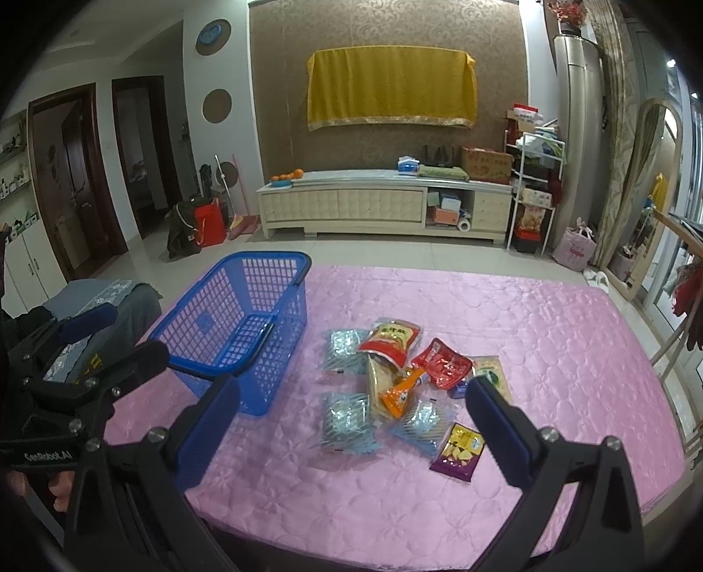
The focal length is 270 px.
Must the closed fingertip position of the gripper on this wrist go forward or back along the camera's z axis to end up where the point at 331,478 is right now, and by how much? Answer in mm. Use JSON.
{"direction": "forward", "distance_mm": 137}

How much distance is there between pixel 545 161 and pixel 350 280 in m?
1.627

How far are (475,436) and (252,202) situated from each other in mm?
2285

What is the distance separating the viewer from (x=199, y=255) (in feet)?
5.873

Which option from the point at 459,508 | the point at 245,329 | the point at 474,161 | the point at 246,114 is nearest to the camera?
the point at 459,508

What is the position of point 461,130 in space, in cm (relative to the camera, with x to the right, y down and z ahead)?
(77.1, -118.7, 152.4)

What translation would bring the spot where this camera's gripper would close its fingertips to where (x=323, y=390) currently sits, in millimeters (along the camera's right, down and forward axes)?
(-43, 97, 244)

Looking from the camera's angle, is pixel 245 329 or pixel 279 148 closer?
pixel 245 329

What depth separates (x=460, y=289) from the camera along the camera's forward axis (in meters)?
0.550

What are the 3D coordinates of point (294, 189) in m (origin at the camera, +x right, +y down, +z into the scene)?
(-0.384, -0.716, 1.638)

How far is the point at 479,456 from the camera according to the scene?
0.856ft

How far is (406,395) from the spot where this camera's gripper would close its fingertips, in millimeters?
207

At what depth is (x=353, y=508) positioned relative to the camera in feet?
0.771

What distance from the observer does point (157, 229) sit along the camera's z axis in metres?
2.550

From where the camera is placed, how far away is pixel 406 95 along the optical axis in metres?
1.388

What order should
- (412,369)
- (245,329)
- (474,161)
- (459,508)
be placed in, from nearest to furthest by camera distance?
(459,508)
(412,369)
(245,329)
(474,161)

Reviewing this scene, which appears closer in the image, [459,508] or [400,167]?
[459,508]

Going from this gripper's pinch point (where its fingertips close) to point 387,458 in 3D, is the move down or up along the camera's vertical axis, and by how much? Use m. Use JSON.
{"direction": "down", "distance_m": 0.158}

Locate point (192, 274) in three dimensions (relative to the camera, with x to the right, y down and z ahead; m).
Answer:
(-1.077, -0.159, 1.572)

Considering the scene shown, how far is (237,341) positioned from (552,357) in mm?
574

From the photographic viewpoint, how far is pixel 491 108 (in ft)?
4.461

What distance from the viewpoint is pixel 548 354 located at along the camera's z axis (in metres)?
0.382

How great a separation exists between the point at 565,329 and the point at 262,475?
0.590 meters

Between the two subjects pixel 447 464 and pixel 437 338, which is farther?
pixel 437 338

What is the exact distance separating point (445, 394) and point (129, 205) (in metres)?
3.345

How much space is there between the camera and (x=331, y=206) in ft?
5.519

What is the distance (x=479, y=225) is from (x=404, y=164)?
63.9 centimetres
